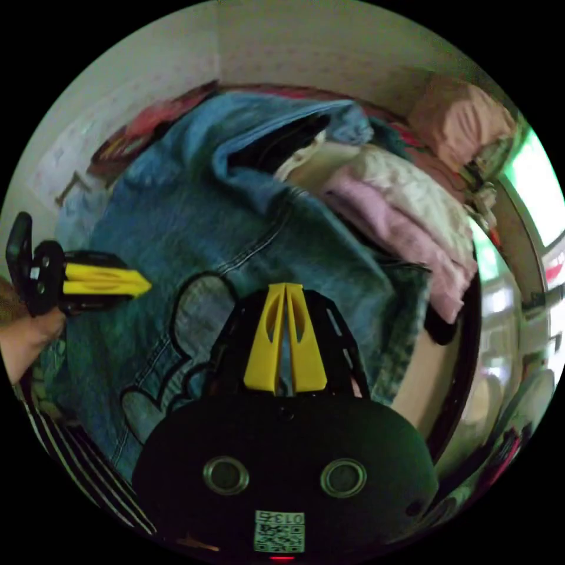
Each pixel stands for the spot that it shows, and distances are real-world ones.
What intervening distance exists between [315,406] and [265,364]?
0.029 m

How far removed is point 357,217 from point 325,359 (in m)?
0.236

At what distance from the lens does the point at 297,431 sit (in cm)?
4.0

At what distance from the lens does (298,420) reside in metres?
0.043

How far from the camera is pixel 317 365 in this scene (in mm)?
66

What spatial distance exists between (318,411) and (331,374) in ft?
0.067

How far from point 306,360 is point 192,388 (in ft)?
0.515

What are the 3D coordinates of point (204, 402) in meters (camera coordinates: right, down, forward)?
(-0.028, 0.041, 0.047)

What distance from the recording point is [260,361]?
68 mm

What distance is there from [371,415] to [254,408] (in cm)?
4.0

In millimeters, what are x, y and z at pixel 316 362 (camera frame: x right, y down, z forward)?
(14, 32, 67)

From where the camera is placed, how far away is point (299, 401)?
0.159 feet

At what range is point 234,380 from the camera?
0.061m

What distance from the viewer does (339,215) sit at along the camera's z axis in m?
0.245

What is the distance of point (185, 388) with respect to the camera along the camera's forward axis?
0.482ft

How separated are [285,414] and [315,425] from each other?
10 mm

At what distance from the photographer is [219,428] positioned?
0.130 ft

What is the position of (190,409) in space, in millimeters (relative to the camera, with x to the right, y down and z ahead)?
(-33, 43, 44)
